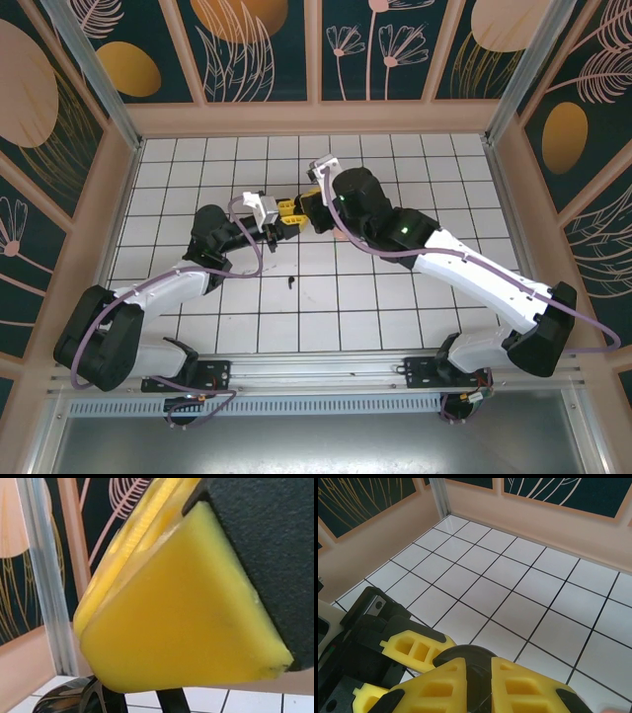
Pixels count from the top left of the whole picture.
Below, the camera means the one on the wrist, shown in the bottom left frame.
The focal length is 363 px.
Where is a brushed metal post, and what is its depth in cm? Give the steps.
Pixel: (41, 539)
Opposite edges: (29, 555), (55, 550)
Span in pixels = sqrt((55 - 29)^2 + (555 - 550)^2) = 26 px
True span ≈ 5.8 cm
Distance from the camera = focal length * true span / span in pixels = 363 * 5.8 / 26 = 81.0 cm
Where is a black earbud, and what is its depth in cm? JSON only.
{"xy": [178, 707], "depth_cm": 8.1}
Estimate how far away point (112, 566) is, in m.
0.09
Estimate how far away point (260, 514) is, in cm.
5.5
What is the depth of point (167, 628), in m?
0.07
